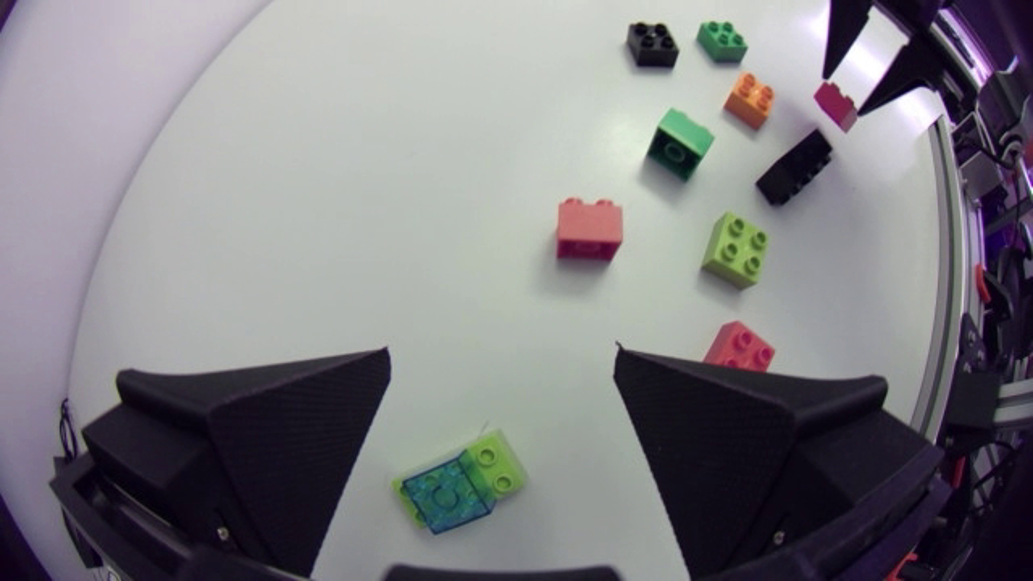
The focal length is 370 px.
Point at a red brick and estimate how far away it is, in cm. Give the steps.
Position in the image: (593, 228)
Opposite edges: (557, 227), (622, 231)
Apparent size = sqrt((622 - 557)^2 + (231 - 227)^2) = 65 px
Physical size: about 3.1 cm
Distance = focal length * physical size / apparent size = 370 * 3.1 / 65 = 17.6 cm
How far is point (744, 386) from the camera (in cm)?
5.3
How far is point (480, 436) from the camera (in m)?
0.18
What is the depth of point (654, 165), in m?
0.21
